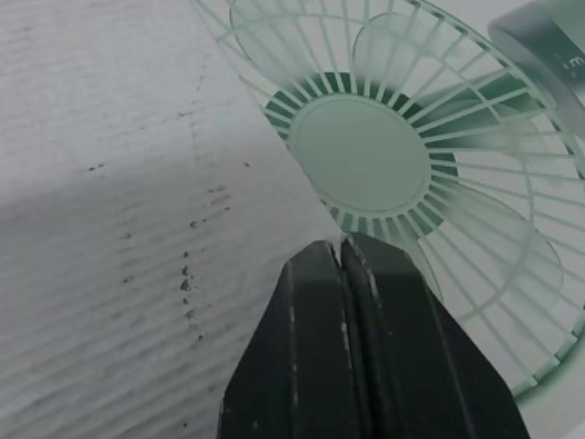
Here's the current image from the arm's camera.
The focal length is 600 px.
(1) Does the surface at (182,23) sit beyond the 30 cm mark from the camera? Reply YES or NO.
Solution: NO
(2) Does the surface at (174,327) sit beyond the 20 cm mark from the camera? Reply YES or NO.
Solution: NO
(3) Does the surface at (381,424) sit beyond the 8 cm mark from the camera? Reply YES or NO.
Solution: NO
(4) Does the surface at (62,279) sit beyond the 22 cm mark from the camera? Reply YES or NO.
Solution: NO
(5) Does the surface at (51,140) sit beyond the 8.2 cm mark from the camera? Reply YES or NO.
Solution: YES
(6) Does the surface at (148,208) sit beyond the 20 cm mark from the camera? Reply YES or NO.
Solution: NO
